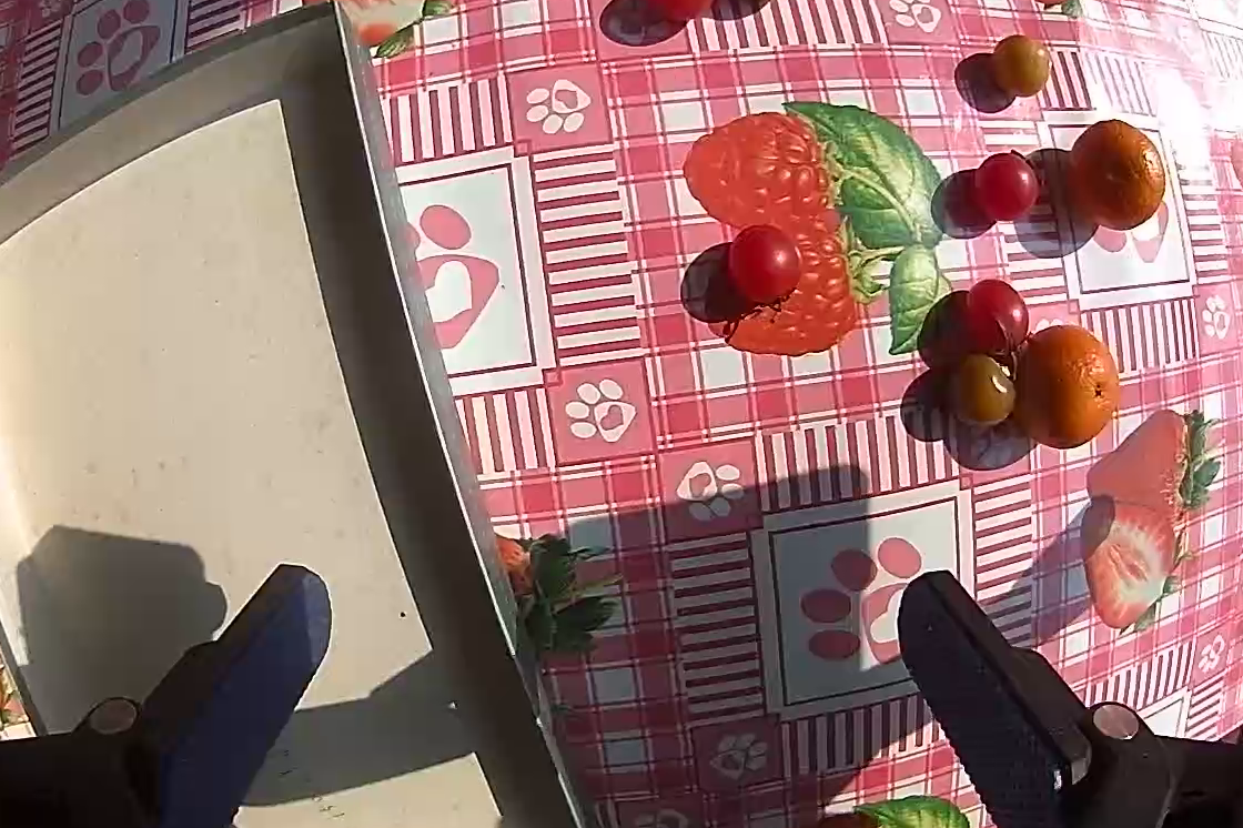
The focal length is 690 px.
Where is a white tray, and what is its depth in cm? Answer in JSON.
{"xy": [193, 385], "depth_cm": 20.2}
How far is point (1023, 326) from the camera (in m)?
0.186
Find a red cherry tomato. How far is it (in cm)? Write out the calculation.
Pixel: (760, 255)
Edge pixels: (764, 224), (764, 304)
Size in pixels = 304 - 224 = 80 px
Physical size ≈ 2.3 cm
Depth = focal length * physical size / size in pixels = 690 * 2.3 / 80 = 19.8 cm
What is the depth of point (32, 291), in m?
0.202
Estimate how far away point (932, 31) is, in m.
0.201
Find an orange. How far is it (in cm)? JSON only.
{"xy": [1069, 385], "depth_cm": 17.2}
